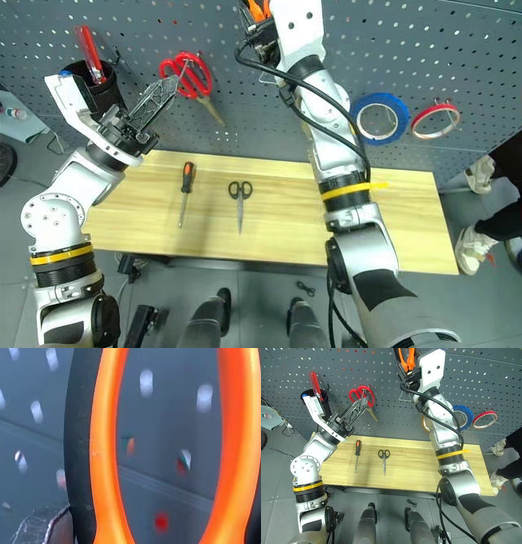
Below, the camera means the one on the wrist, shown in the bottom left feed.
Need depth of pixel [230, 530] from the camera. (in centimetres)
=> 8.6 centimetres
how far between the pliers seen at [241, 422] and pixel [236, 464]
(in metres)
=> 0.010 metres
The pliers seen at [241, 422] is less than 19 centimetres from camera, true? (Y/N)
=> Y
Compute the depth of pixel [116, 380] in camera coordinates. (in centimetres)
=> 9.4 centimetres
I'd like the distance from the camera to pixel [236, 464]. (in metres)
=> 0.088 metres
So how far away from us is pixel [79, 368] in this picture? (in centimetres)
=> 9.3 centimetres
